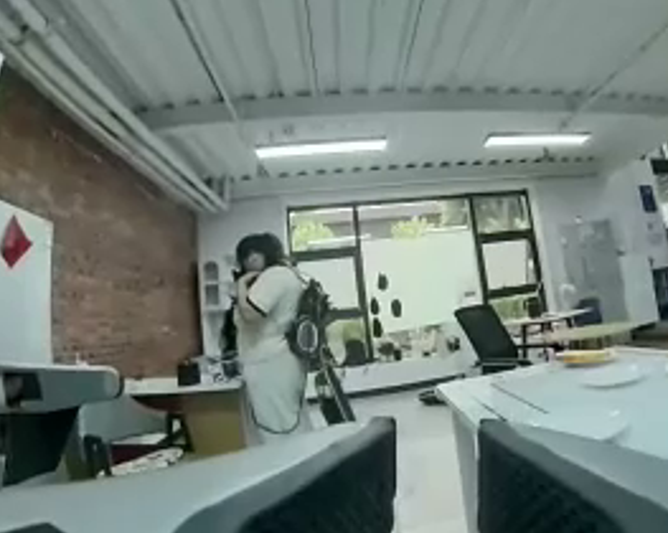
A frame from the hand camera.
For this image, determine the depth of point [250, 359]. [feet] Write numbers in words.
six feet
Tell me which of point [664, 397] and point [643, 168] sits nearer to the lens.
point [664, 397]
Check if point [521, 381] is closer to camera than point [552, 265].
yes
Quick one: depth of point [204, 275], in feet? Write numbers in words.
sixteen feet
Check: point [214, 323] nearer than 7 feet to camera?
no
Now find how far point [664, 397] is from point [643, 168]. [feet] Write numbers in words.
nineteen feet
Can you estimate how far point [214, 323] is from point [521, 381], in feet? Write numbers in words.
fourteen feet
